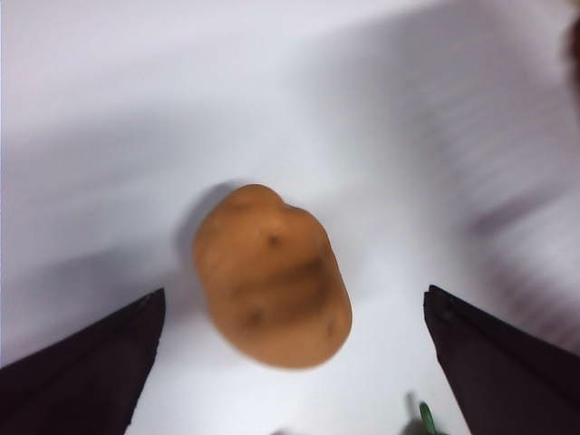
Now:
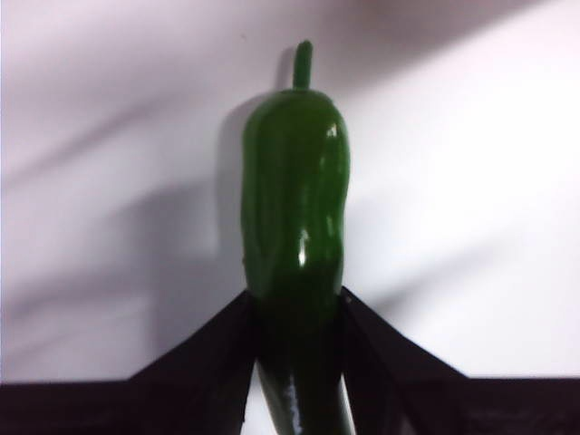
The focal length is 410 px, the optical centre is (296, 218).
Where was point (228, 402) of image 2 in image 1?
on the gripper
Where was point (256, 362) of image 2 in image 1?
on the gripper
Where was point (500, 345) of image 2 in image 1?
out of view
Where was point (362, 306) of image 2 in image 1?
on the gripper
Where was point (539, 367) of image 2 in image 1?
out of view
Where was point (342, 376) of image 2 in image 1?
on the gripper
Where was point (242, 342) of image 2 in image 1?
on the gripper
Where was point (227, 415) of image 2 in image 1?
on the gripper
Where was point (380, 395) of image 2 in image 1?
on the gripper
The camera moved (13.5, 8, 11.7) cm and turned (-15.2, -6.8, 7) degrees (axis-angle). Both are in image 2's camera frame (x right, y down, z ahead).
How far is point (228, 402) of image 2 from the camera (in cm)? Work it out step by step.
Match in image 1: it moves with the camera, so can't triangulate
Estimated depth ≈ 9.1 cm
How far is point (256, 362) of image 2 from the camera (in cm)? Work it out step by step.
Match in image 1: it moves with the camera, so can't triangulate
Estimated depth ≈ 11.7 cm
